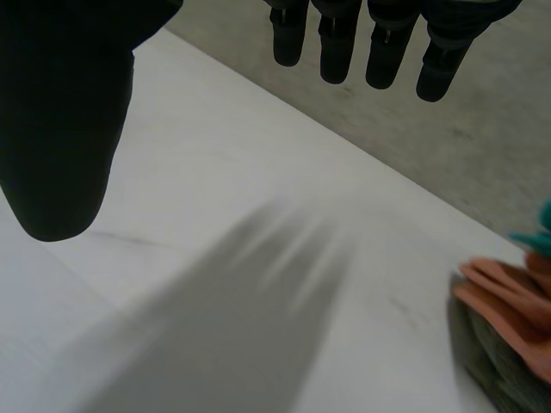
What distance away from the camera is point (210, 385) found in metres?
0.162

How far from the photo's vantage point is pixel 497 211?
0.572 metres

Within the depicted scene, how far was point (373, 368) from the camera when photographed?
0.211m

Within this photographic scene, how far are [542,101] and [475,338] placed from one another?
16.26 inches

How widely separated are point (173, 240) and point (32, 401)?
0.363 feet

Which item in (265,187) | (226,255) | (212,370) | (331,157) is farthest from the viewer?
(331,157)

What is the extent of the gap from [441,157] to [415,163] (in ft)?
0.140

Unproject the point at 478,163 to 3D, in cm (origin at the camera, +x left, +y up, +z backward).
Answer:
(-34.4, 6.8, -56.2)

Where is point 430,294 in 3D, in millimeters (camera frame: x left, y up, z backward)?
(-143, -83, -307)

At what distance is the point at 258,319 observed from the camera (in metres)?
0.204

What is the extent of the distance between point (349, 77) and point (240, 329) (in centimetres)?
53.0

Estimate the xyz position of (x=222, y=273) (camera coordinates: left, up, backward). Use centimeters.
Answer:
(3.2, -4.5, -21.9)

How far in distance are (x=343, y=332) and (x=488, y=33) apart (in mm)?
518

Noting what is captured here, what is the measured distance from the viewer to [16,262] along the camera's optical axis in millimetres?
167

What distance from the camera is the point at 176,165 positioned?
11.64 inches

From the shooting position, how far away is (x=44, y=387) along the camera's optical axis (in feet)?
0.440

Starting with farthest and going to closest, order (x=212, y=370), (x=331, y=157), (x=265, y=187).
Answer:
(x=331, y=157), (x=265, y=187), (x=212, y=370)

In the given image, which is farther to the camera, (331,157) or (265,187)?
(331,157)

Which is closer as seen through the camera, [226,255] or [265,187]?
[226,255]

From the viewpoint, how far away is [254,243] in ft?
0.842

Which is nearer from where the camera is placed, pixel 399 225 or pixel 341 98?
pixel 399 225

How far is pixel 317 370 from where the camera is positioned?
19.4 cm

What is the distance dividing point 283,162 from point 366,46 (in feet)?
1.022
